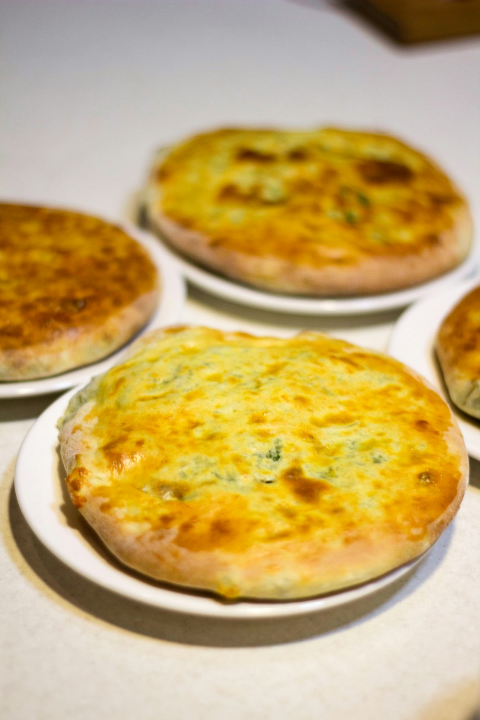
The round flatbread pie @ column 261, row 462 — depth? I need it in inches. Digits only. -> 24.9
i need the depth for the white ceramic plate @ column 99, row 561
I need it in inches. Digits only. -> 24.0
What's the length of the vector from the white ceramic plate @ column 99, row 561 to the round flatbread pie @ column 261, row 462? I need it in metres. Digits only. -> 0.099
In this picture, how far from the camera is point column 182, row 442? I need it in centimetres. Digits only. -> 64.0
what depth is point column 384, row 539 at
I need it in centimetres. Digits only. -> 59.8
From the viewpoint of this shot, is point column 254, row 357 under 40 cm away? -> No
